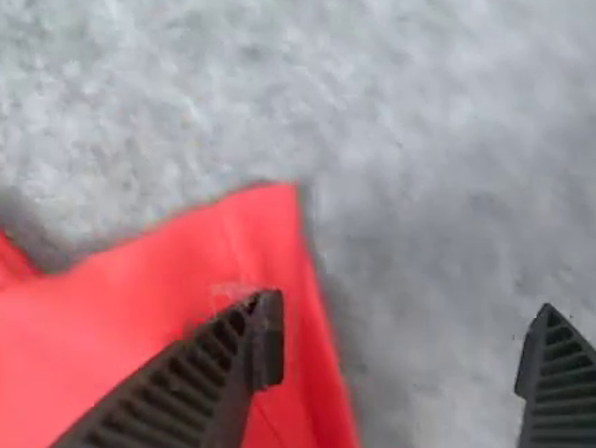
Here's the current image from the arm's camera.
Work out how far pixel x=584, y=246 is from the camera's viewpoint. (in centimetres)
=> 14.4
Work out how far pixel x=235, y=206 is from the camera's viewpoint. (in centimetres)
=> 14.2
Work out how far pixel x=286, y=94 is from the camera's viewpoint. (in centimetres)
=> 13.9
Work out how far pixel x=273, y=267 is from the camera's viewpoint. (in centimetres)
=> 14.1
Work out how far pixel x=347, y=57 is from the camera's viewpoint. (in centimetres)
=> 13.7
